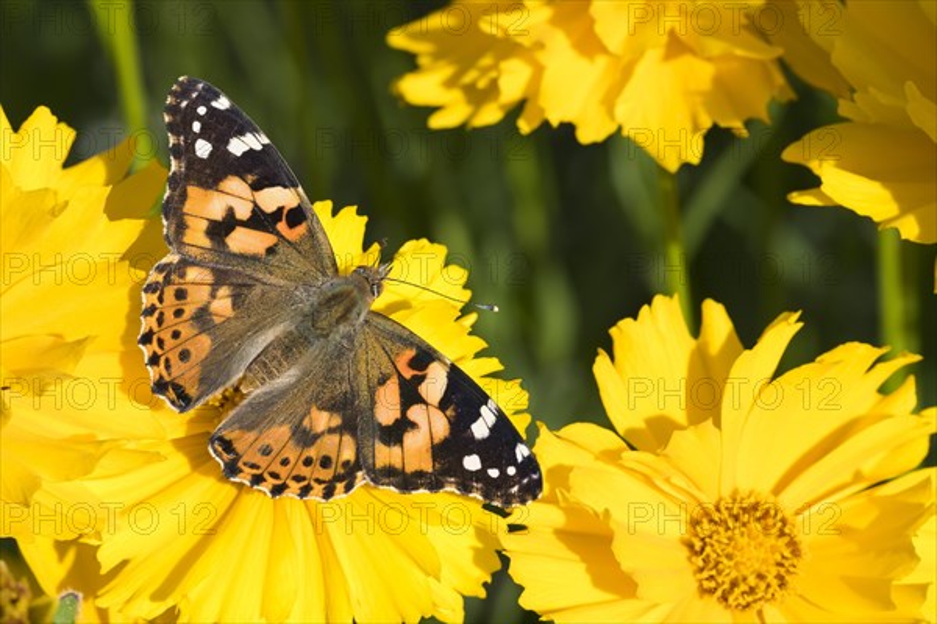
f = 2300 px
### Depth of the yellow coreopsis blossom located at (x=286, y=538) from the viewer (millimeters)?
243 millimeters

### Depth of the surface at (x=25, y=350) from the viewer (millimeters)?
237 millimeters

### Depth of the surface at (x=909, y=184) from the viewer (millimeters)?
253 millimeters

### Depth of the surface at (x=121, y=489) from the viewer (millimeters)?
240 millimeters

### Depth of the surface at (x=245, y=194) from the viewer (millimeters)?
253 millimeters

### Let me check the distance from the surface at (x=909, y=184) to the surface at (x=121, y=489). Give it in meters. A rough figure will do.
0.09 meters

